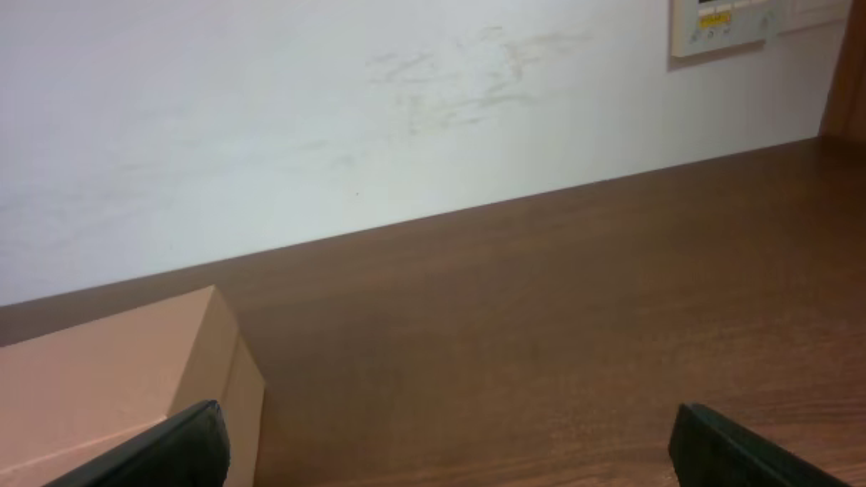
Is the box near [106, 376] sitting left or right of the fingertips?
left
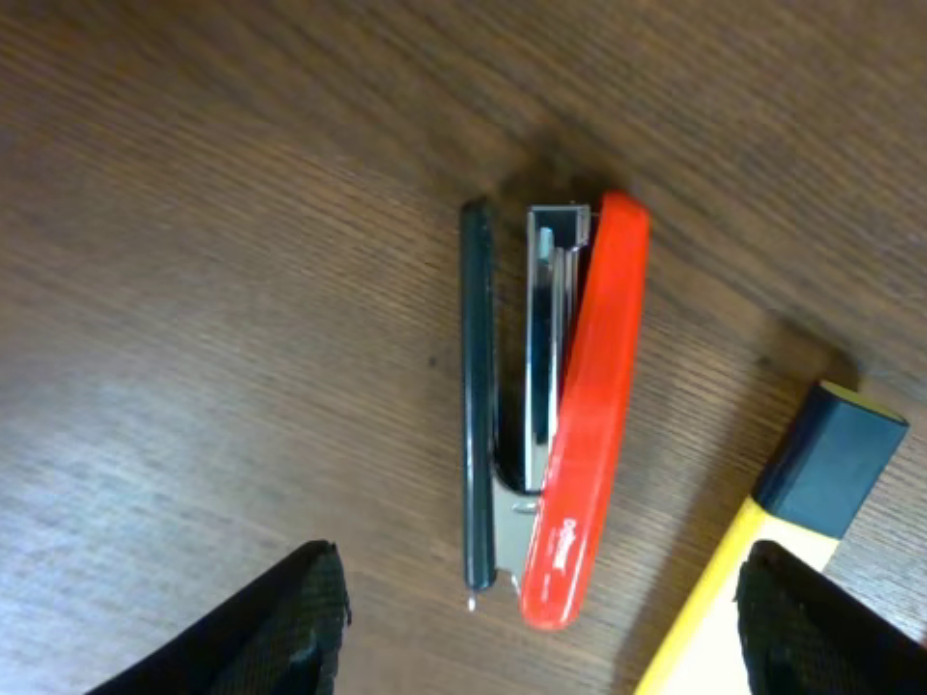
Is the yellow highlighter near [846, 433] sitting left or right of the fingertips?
right
